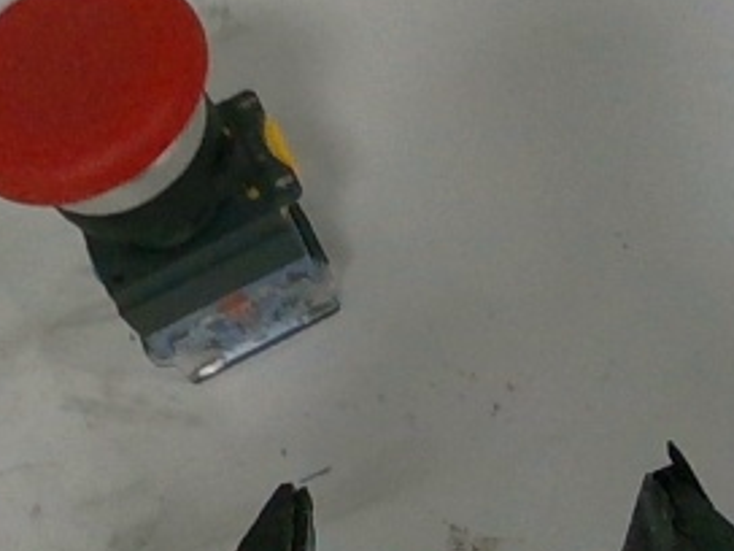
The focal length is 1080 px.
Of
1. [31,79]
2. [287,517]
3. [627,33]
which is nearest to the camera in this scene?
[287,517]

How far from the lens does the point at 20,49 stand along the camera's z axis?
152mm

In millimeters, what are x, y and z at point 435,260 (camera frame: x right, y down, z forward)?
(13, -3, 210)

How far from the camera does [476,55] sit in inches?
8.95

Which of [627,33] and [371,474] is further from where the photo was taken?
[627,33]

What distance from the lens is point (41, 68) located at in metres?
0.150

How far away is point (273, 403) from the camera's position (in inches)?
8.07

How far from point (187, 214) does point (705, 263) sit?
0.315 ft

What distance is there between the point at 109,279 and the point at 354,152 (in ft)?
0.223

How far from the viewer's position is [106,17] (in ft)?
0.497

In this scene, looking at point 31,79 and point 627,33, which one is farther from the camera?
point 627,33

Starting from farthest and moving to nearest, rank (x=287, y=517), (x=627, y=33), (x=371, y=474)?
(x=627, y=33), (x=371, y=474), (x=287, y=517)

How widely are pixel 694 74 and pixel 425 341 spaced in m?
0.077

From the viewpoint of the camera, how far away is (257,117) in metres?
0.180

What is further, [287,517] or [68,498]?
[68,498]

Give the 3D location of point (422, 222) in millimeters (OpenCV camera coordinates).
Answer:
(11, -10, 214)

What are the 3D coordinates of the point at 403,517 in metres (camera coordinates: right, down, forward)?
(0.006, 0.043, 0.191)

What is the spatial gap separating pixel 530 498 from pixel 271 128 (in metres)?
0.078

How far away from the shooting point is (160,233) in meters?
0.166

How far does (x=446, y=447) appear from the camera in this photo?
7.65 inches

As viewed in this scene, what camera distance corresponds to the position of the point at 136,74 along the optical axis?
0.482 feet

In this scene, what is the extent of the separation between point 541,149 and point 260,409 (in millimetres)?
75
